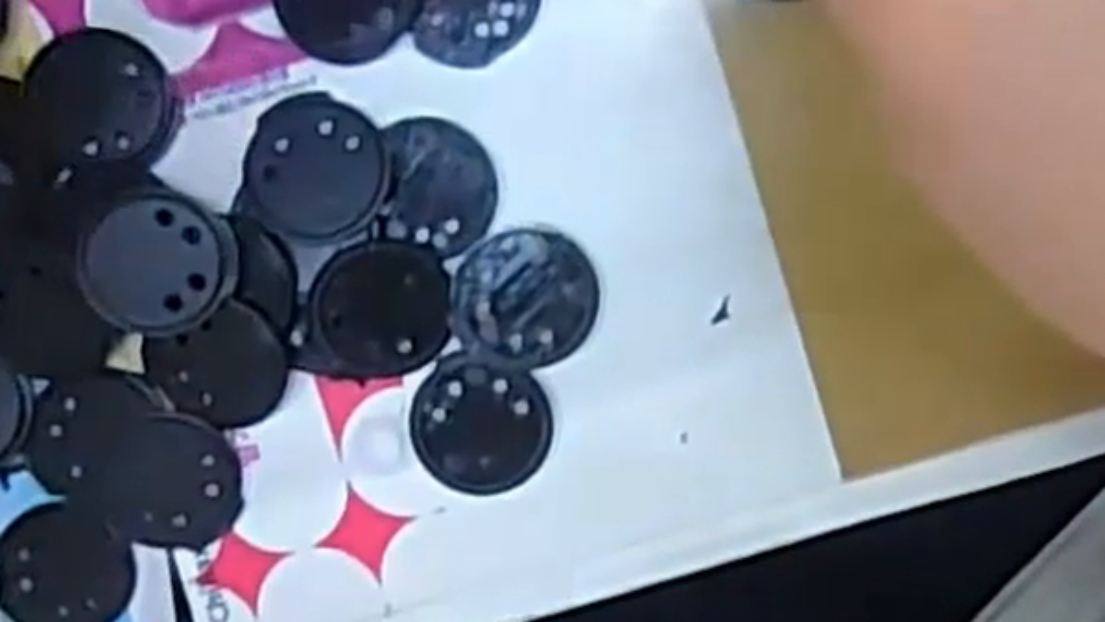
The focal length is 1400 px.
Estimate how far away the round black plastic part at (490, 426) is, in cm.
29.5
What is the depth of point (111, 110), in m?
0.284
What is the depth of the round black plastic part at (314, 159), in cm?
28.7
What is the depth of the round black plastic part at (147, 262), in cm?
28.6
